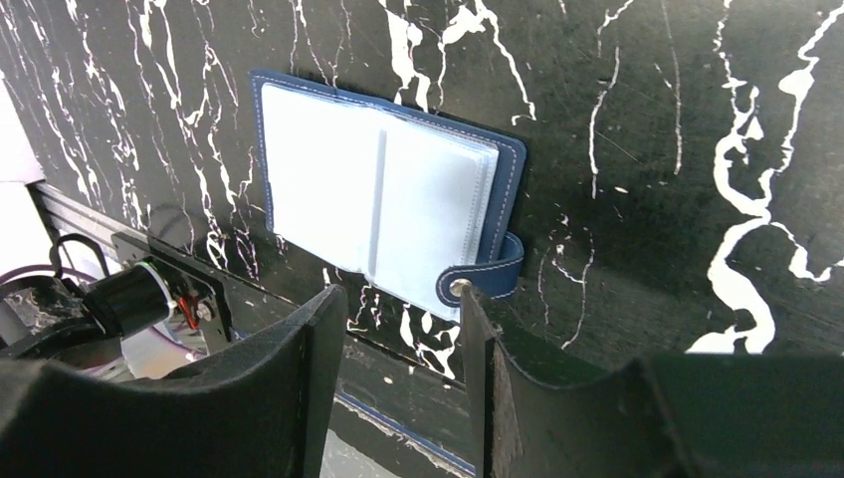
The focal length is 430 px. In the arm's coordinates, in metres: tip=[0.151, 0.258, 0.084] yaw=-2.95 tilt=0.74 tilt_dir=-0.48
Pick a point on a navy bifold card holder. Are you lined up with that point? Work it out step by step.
Navy bifold card holder: at (391, 186)
Where the gripper would land if lowered straight down: (483, 234)
Offset right in the picture ≈ -0.048 m
Offset up in the picture ≈ 0.015 m
Picture right, in the arm's axes = (cos(yaw), sin(yaw)) = (cos(-2.95), sin(-2.95)) = (-0.982, -0.190)
Picture up, in the arm's axes = (-sin(yaw), cos(yaw)) = (0.190, -0.982)
Move = offset right × picture right + offset up × picture up = -0.048 × (-0.982, -0.190) + 0.015 × (0.190, -0.982) = (0.050, -0.006) m
Target = tip + move = (0.151, 0.258) + (0.050, -0.006) = (0.201, 0.252) m
Distance to move = √(0.050² + (-0.006)²) = 0.050 m
Lined up (within 0.02 m)? 0.050 ≥ 0.02, so no
